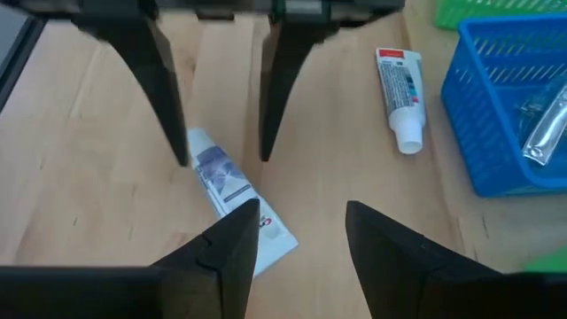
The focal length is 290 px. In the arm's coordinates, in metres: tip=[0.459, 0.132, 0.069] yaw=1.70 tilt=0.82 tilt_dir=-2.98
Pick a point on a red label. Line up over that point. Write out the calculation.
Red label: pixel (391, 53)
Going straight down, the gripper lands at: (302, 246)
Offset right in the picture ≈ 0.079 m
Offset up in the picture ≈ 0.157 m
Picture right, in the arm's axes = (cos(yaw), sin(yaw)) = (cos(1.70), sin(1.70)) = (-0.129, 0.992)
Picture up, in the arm's axes = (-sin(yaw), cos(yaw)) = (-0.992, -0.129)
Move = offset right × picture right + offset up × picture up = 0.079 × (-0.129, 0.992) + 0.157 × (-0.992, -0.129) = (-0.166, 0.058) m
Goal = tip + move = (0.459, 0.132) + (-0.166, 0.058) = (0.293, 0.190) m
Distance to move = √((-0.166)² + 0.058²) = 0.176 m
Lined up already (within 0.02 m)? 0.176 ≥ 0.02, so no
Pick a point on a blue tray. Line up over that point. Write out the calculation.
Blue tray: pixel (500, 106)
Going straight down, the gripper lands at: (302, 246)
Offset right in the picture ≈ 0.106 m
Offset up in the picture ≈ 0.062 m
Picture right, in the arm's axes = (cos(yaw), sin(yaw)) = (cos(1.70), sin(1.70)) = (-0.129, 0.992)
Picture up, in the arm's axes = (-sin(yaw), cos(yaw)) = (-0.992, -0.129)
Move = offset right × picture right + offset up × picture up = 0.106 × (-0.129, 0.992) + 0.062 × (-0.992, -0.129) = (-0.075, 0.097) m
Goal = tip + move = (0.459, 0.132) + (-0.075, 0.097) = (0.384, 0.229) m
Distance to move = √((-0.075)² + 0.097²) = 0.123 m
Lined up already (within 0.02 m)? 0.123 ≥ 0.02, so no
